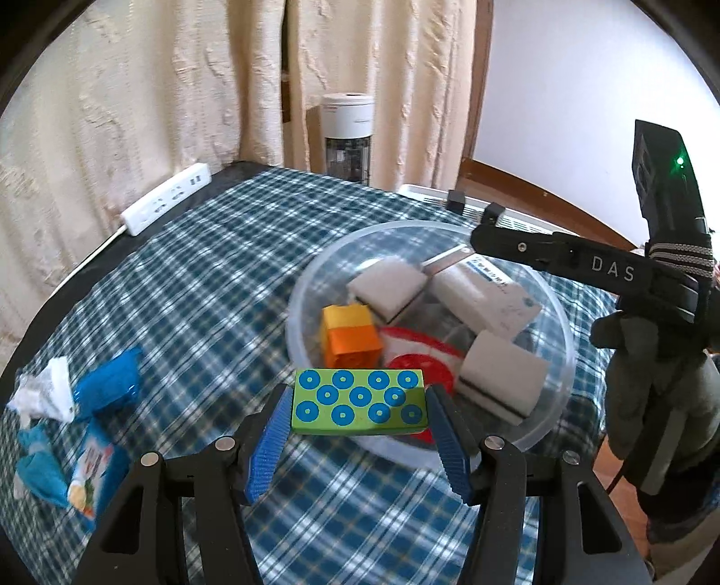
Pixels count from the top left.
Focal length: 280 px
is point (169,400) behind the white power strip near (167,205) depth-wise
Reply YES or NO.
NO.
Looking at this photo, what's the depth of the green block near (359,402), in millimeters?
About 116 millimeters.
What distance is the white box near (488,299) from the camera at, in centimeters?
About 20.4 centimeters.
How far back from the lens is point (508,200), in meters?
About 1.986 meters.
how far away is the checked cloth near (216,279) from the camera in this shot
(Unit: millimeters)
About 255 millimeters.
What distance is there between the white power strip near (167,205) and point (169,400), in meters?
About 0.367 meters.
